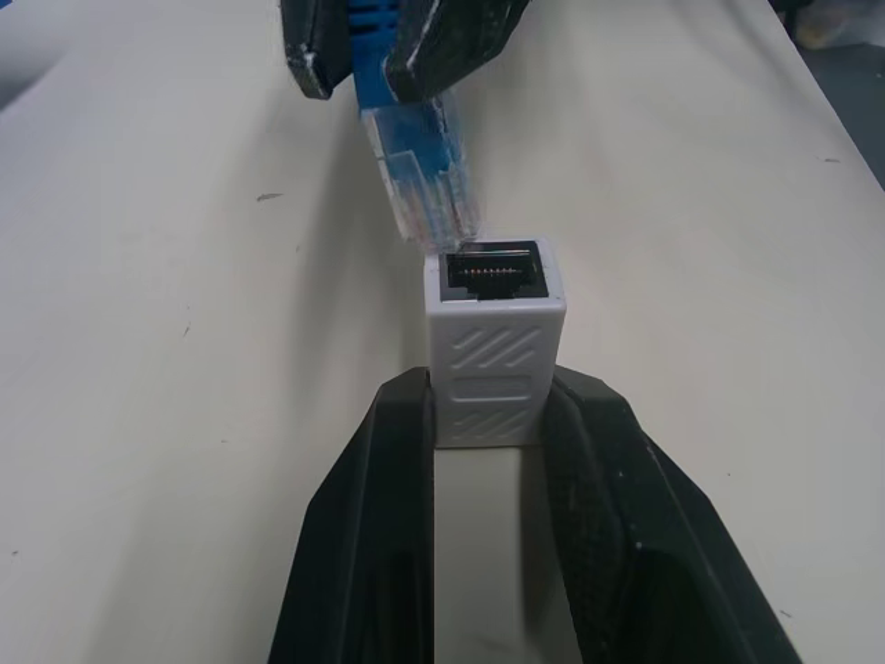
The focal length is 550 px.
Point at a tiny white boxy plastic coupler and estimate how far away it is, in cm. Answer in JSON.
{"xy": [494, 340], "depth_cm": 8.1}
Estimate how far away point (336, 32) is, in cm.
7.0
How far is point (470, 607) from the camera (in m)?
0.083
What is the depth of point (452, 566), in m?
0.087
